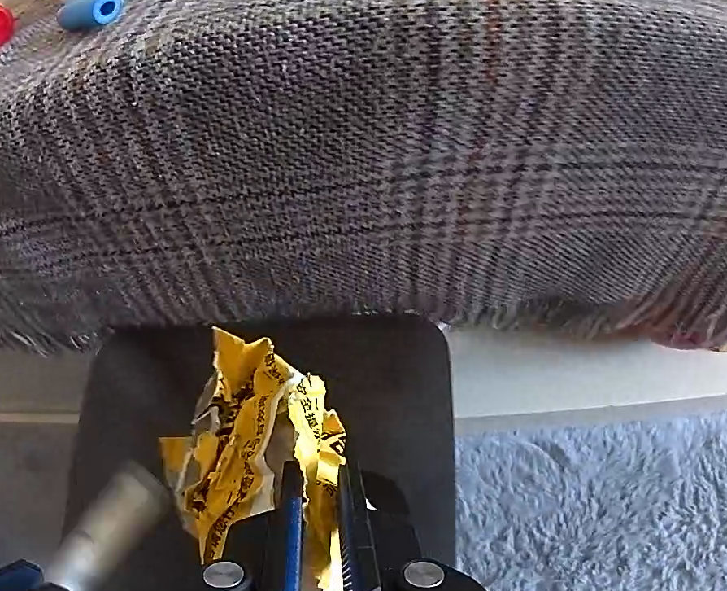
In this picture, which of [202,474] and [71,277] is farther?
[71,277]

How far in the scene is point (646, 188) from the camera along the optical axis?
0.163 meters

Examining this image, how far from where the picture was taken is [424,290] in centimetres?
22.1

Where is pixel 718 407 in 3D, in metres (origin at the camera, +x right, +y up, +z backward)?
(0.368, -0.099, -0.410)

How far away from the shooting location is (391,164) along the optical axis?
0.521ft

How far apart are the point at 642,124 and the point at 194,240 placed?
168 millimetres

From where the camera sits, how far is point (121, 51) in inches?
5.06

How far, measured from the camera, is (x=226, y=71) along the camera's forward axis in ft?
0.421

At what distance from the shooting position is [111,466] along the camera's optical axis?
0.709ft

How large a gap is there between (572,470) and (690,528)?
0.465 ft

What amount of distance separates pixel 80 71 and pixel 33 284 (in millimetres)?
122

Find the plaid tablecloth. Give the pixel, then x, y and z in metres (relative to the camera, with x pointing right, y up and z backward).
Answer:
(354,89), at (-0.002, 0.059, -0.135)

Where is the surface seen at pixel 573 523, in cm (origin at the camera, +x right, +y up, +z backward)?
(19.1, -19.4, -38.2)

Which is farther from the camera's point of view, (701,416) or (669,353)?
(701,416)

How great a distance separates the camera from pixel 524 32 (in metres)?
0.119

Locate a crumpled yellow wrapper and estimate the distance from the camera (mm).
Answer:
(246,447), 129 mm

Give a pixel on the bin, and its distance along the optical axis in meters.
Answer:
[394,406], 0.221 meters

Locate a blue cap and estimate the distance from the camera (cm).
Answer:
(90, 10), 13.7 cm

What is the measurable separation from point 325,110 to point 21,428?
0.527 metres

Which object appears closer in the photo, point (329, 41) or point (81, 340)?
point (329, 41)

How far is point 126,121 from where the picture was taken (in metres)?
0.138
